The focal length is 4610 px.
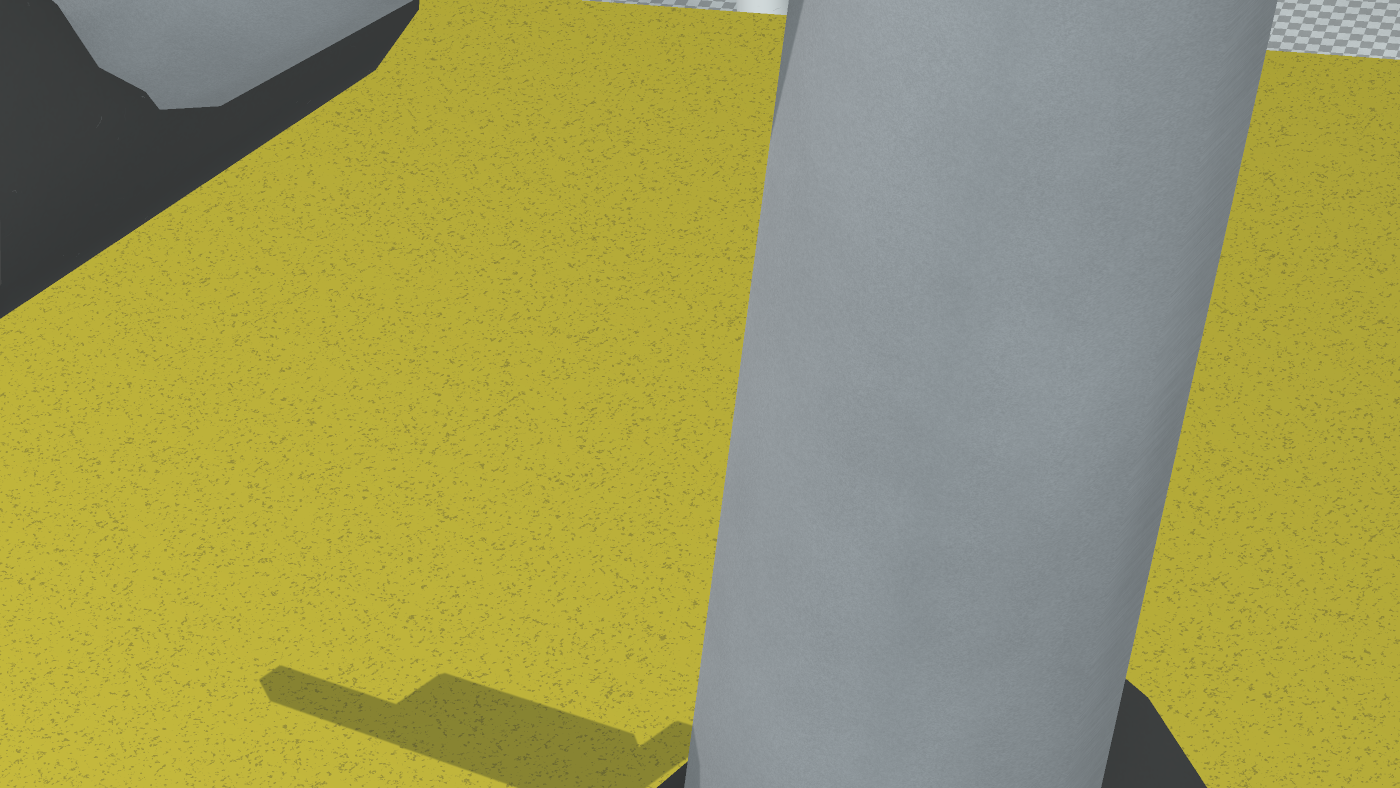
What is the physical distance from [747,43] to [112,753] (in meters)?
0.381

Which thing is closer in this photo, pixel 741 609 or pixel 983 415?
pixel 983 415

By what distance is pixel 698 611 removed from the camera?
122.7 centimetres

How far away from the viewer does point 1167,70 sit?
690mm

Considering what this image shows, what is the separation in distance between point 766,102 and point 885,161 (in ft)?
2.422

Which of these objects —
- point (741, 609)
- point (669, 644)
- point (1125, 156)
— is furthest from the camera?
point (669, 644)

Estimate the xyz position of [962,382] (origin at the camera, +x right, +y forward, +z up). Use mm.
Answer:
(41, 727, 2)

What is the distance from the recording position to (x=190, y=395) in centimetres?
133.5

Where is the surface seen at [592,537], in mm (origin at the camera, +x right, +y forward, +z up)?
(-29, 1259, -39)

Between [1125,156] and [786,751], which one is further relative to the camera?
[786,751]

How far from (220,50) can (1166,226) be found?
0.547 ft

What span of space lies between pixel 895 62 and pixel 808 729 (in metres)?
0.145

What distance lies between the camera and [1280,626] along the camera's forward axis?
1199 millimetres

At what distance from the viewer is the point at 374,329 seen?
1.355 metres

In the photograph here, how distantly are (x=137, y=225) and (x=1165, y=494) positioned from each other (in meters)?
0.191

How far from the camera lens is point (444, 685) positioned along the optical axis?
3.973 ft

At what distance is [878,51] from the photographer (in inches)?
27.37

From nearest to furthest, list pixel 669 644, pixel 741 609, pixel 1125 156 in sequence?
1. pixel 1125 156
2. pixel 741 609
3. pixel 669 644

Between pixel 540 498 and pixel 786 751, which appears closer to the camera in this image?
pixel 786 751

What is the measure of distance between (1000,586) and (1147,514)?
0.101 feet

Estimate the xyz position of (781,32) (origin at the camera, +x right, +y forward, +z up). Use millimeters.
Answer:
(26, 1477, 116)

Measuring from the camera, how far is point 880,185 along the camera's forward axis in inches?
27.92

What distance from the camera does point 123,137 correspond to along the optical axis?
78.9 cm
